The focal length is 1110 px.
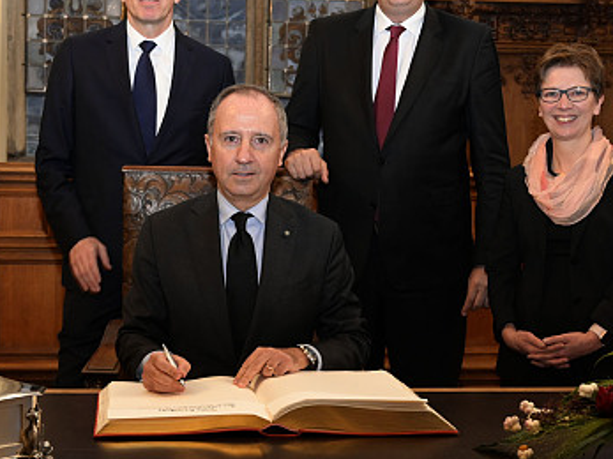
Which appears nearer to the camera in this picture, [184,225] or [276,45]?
[184,225]

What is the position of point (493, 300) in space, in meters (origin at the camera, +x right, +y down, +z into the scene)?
(0.54, 0.20, 3.15)

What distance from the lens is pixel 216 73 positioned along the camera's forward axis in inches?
140

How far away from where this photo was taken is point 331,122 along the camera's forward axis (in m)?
3.32

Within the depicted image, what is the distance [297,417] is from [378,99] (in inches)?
64.3

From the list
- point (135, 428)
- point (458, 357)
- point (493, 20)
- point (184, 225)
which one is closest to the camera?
point (135, 428)

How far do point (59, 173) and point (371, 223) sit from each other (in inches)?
39.2

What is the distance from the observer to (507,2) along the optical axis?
7.97m

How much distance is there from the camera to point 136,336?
2.49 m

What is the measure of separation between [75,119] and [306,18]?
5247 mm

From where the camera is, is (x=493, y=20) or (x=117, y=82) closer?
(x=117, y=82)

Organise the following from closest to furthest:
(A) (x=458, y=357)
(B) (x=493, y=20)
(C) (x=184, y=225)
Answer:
(C) (x=184, y=225) < (A) (x=458, y=357) < (B) (x=493, y=20)

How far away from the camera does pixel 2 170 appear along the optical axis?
17.6 ft

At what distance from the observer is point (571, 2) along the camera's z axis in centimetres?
796

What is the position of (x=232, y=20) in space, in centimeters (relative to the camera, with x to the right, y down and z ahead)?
(-57, -162, 856)

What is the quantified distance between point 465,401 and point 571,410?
1.53ft

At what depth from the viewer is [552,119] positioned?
3143mm

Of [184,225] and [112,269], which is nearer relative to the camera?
[184,225]

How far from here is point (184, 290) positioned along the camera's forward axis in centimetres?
259

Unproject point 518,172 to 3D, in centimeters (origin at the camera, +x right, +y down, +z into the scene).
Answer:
(62, -17, 320)

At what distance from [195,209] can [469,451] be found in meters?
1.14

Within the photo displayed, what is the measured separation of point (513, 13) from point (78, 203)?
17.4 feet

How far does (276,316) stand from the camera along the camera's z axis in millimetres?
2578
